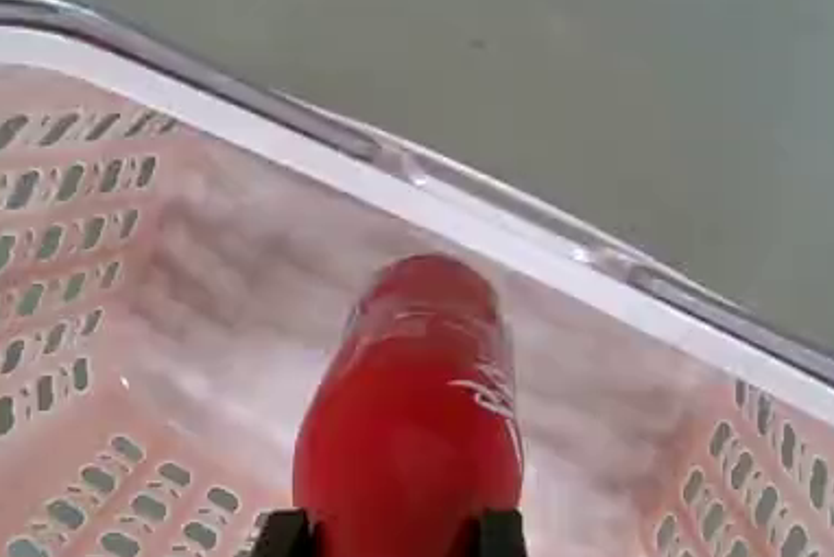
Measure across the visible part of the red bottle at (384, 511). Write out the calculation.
Real span ≈ 3.3 cm
Endpoints: (295, 507), (478, 517)
Span in pixels = √((478 - 295)² + (517 - 507)²) = 183 px
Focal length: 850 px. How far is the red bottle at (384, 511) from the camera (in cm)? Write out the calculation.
Distance = focal length · real span / span in pixels = 850 · 3.3 / 183 = 15.3 cm
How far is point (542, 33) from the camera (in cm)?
31.4
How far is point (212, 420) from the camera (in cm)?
36.5
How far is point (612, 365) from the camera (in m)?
0.34
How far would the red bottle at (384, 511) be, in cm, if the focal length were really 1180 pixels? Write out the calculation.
Distance = focal length · real span / span in pixels = 1180 · 3.3 / 183 = 21.3 cm
